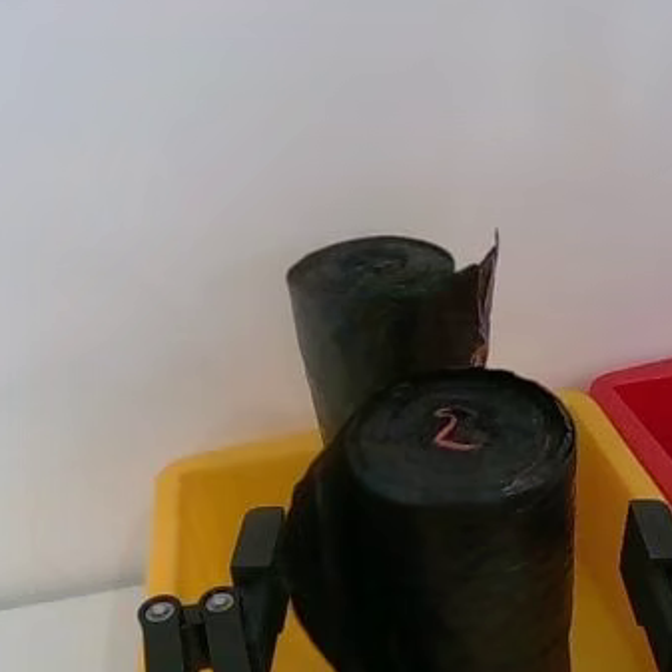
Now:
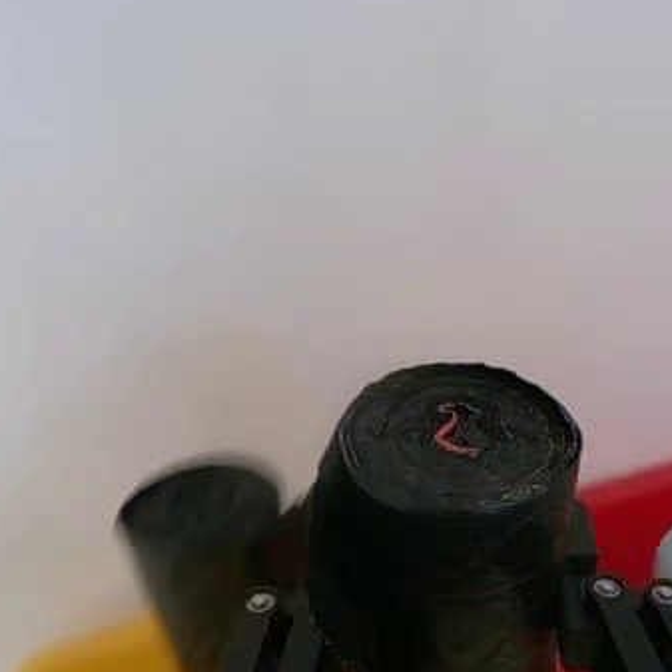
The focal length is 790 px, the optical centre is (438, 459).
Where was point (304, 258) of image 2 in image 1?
[473, 53]
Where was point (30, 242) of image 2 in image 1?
[205, 12]
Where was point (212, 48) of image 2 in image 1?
out of view
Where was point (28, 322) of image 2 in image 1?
[196, 102]
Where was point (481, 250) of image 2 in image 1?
[657, 60]
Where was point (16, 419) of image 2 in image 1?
[177, 209]
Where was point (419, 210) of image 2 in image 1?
[598, 7]
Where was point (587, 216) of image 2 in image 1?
out of view
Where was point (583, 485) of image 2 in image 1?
out of view
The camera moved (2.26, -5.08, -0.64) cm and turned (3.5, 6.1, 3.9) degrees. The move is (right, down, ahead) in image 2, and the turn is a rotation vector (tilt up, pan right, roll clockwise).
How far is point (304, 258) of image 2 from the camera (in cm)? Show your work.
Same point in image 1: (473, 53)
Lens distortion: small
With the camera's turn undone = (473, 53) rotated by (-3.5, -6.1, -3.9) degrees = (364, 113)
Disparity in y = 113 - 258 = -145 px
Pixels from centre = 113 - 459 = -346 px
Depth = (focal length · move down - pixels from centre · move ahead) / disparity = (790 · (-5.08) - (-346) · (-0.64)) / (-145) = (-4013.2 - 221.44) / (-145) = -4234.64 / (-145) = 29.2 cm
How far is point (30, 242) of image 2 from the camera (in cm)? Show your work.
Same point in image 1: (205, 12)
Lens distortion: too large to triangulate
Estimated depth ≈ 25.5 cm
